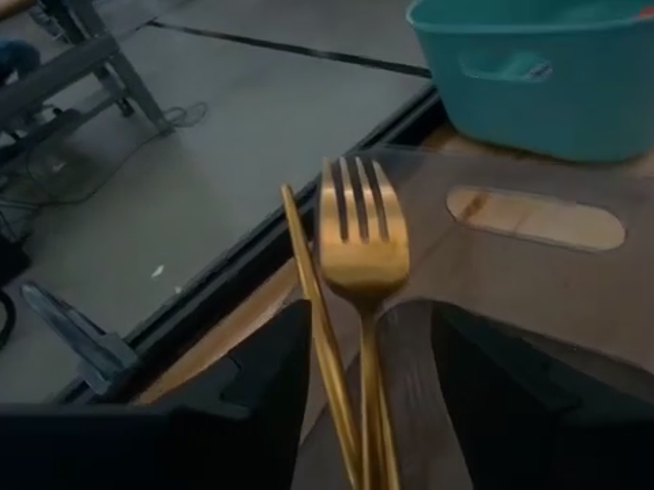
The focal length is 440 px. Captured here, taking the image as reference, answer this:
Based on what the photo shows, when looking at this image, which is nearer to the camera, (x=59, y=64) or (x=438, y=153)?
(x=438, y=153)

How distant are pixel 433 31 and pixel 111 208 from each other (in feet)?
6.774

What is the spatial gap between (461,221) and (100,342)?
0.191 m

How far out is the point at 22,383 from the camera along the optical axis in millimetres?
1402

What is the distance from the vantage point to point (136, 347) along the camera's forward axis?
220 millimetres

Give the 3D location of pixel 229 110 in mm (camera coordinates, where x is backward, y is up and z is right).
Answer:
(-2356, 711, -515)

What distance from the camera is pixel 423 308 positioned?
0.204 meters

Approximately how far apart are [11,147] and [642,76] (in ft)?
9.474

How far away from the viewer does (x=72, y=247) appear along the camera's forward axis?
1889mm

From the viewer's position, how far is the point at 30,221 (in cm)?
215.6

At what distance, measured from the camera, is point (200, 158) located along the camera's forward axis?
209.0 cm

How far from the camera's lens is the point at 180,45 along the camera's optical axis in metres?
3.404

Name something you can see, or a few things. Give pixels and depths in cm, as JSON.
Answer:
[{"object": "gold fork", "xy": [364, 259], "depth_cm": 12.4}]

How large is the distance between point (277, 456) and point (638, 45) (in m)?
0.203

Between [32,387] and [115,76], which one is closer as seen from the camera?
[32,387]

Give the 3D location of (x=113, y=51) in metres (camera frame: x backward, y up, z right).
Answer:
(-2.093, 0.912, -1.001)

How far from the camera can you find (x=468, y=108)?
25.1 cm

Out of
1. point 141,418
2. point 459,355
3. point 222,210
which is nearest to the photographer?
point 141,418
